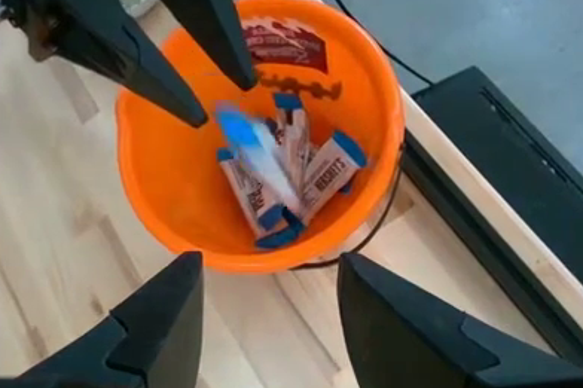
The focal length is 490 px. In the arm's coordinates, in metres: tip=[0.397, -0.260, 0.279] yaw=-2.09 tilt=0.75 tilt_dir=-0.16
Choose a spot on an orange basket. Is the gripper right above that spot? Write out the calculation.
Orange basket: at (333, 67)
Going straight down, the gripper lands at: (367, 338)
Error right in the picture ~ 0.000 m
Error up in the picture ~ 0.166 m
Picture right, in the arm's axes = (cos(yaw), sin(yaw)) = (cos(-2.09), sin(-2.09)) = (-0.496, -0.868)
Picture up, in the arm's axes = (-sin(yaw), cos(yaw)) = (0.868, -0.496)
Move = error right * picture right + error up * picture up = 0.000 * (-0.496, -0.868) + 0.166 * (0.868, -0.496) = (0.144, -0.082) m
Target = tip + move = (0.397, -0.260) + (0.144, -0.082) = (0.541, -0.342) m
Length of the move = sqrt(0.144**2 + (-0.082)**2) = 0.166 m
Lined up (within 0.02 m)? 0.166 >= 0.02, so no
